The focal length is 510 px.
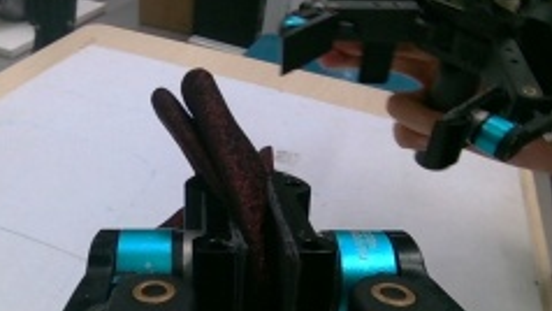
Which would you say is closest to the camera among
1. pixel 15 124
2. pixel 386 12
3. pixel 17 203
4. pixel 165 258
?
pixel 165 258

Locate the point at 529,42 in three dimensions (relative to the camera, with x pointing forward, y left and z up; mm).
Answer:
(267, -119, 53)

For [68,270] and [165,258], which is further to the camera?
[68,270]

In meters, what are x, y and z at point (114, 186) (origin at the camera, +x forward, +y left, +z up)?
(0.400, 0.133, -0.025)

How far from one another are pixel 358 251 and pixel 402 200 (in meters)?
0.378

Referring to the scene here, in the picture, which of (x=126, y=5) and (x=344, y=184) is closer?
(x=344, y=184)

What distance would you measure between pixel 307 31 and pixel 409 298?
21.8 centimetres

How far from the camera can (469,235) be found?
1.402 feet

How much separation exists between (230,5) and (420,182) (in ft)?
6.083

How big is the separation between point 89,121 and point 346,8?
0.294 metres

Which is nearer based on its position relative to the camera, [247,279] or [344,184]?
[247,279]

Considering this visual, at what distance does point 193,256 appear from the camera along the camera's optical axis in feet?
0.264

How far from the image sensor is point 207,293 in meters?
0.080

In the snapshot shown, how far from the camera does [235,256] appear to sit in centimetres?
8.1

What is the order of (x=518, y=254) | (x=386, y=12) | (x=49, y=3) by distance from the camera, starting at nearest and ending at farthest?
(x=386, y=12) < (x=518, y=254) < (x=49, y=3)

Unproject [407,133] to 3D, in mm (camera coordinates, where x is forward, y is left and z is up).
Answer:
(325, -78, 13)

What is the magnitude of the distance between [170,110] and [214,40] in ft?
7.406

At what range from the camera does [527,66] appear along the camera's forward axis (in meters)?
0.266

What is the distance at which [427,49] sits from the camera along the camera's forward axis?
11.40 inches

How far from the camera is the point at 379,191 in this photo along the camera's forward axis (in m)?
0.458

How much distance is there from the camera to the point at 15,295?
295 mm

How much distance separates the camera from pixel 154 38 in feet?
2.342

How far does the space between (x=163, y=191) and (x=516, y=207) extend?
0.305 metres
